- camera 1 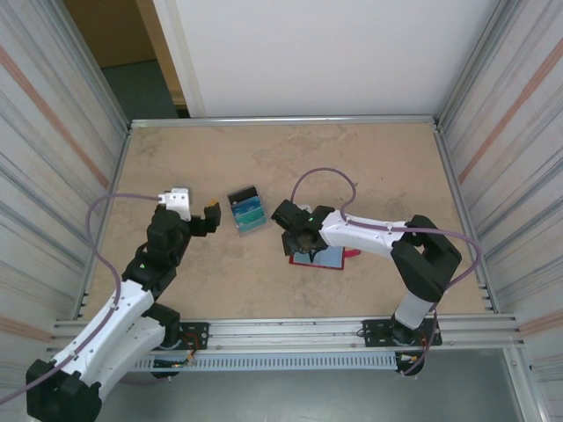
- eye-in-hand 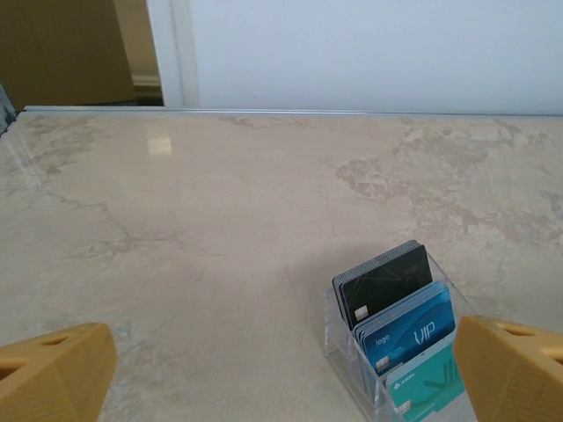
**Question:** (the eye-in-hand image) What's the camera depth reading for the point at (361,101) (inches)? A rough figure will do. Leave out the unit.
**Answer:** 26

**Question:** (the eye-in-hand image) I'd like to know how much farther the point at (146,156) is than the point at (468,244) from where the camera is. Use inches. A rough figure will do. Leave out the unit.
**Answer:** 3

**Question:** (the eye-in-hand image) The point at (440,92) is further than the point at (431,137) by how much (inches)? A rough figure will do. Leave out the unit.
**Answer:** 5

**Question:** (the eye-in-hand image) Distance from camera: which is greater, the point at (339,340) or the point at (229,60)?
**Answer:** point at (229,60)

